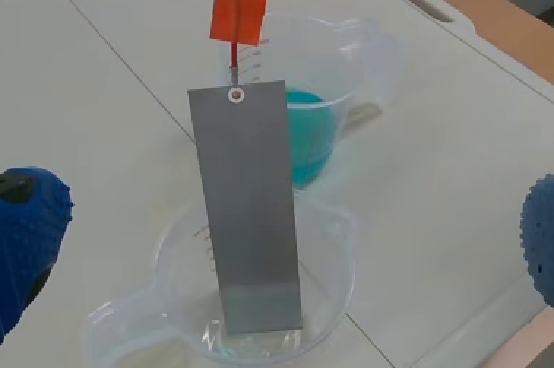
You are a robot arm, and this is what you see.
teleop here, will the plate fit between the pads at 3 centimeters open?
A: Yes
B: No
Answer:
B: No
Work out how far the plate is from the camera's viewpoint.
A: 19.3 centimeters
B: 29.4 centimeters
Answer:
B: 29.4 centimeters
